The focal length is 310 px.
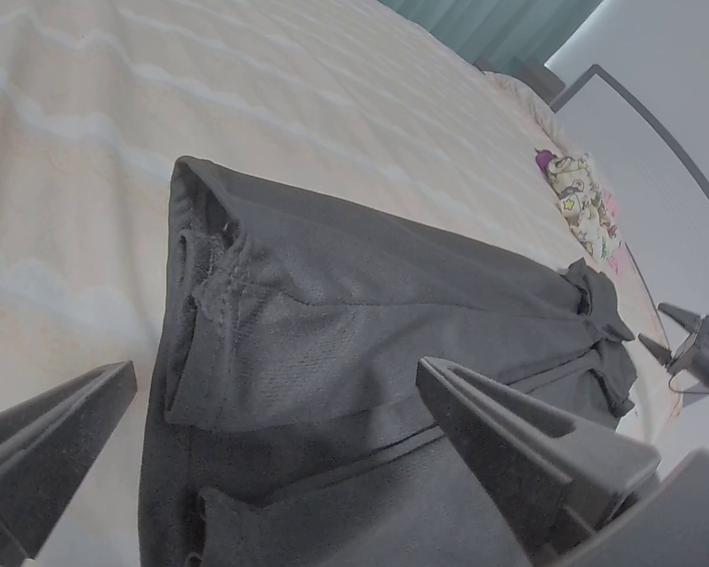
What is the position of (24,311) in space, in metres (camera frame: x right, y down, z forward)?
(-0.102, 0.016, 0.063)

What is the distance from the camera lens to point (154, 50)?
137 millimetres

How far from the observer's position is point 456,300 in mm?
183

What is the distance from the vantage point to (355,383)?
123mm

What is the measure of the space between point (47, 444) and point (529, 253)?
1.323 ft

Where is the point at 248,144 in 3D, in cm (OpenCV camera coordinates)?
(-5.8, -7.8, 15.3)

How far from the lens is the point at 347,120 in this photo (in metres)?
0.234

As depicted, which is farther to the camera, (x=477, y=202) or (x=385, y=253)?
(x=477, y=202)

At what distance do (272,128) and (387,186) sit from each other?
0.305ft

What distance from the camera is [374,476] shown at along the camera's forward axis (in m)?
0.114

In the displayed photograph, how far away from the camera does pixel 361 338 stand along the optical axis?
0.128 metres

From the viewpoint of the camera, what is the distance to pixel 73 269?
7.8 cm

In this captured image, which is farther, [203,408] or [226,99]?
[226,99]

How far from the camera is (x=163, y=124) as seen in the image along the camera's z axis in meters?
0.122

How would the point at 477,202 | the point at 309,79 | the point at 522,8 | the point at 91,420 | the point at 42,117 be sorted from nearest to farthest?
1. the point at 91,420
2. the point at 42,117
3. the point at 309,79
4. the point at 477,202
5. the point at 522,8

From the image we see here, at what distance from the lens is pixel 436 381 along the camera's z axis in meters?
0.094

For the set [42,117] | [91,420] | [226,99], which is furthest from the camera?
[226,99]

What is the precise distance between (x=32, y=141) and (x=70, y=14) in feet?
0.460

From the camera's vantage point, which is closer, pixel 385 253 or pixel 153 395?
pixel 153 395

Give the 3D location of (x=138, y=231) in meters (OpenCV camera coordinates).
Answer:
(-0.082, -0.017, 0.098)

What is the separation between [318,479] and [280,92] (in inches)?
9.24

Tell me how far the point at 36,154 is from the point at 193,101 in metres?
0.096

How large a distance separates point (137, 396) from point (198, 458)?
2.7cm
